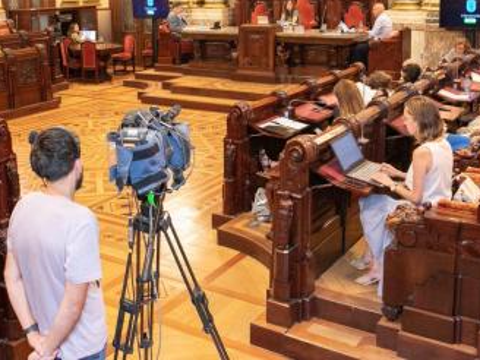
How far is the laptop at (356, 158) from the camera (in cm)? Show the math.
Opposite edges: (334, 139), (374, 184)
Real size: about 35.6 cm
Size in pixels = sqrt((374 - 334)^2 + (184 - 139)^2) = 60 px
Focal length: about 720 px
Distance = focal length * real size / size in pixels = 720 * 35.6 / 60 = 427.2 cm
